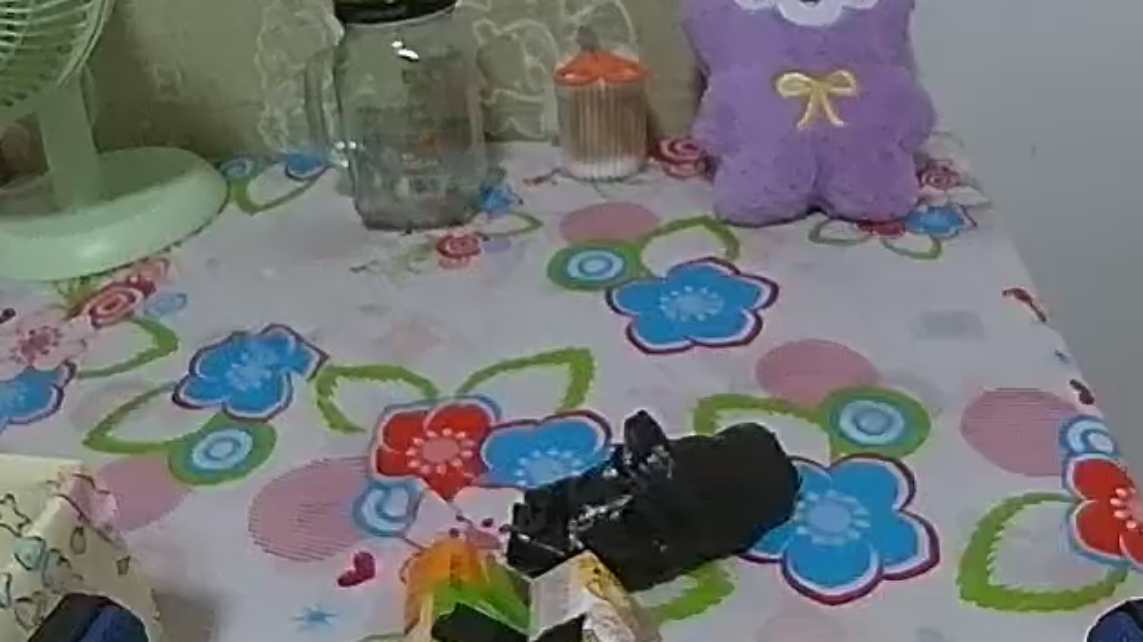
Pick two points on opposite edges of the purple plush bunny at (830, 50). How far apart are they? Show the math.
Real span ≈ 12.4 cm
Endpoints: (702, 65), (909, 41)
Span in pixels = √((909 − 702)² + (65 − 41)²) = 208 px
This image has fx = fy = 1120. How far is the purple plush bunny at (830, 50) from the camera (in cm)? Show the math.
Distance = focal length × real span / span in pixels = 1120 × 12.4 / 208 = 66.8 cm
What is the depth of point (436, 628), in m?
0.305
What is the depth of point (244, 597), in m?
0.390
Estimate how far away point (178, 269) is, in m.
0.633
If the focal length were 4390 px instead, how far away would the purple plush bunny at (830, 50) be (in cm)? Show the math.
Distance = focal length × real span / span in pixels = 4390 × 12.4 / 208 = 261.7 cm
